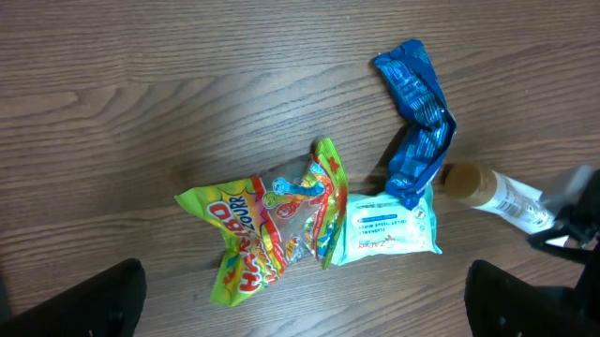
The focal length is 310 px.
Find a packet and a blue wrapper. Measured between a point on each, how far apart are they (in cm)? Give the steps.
Packet: at (386, 228), depth ~ 33.2 cm
Blue wrapper: at (405, 66), depth ~ 31.6 cm
Gap across the image ~ 17.3 cm
Depth gap = 33.2 - 31.6 = 1.6 cm
Straight-line distance = sqrt(gap across the image**2 + depth gap**2) = sqrt(17.3**2 + 1.6**2) = 17.4 cm
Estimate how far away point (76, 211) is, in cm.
30.0
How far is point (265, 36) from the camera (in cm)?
31.3
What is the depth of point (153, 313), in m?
0.327
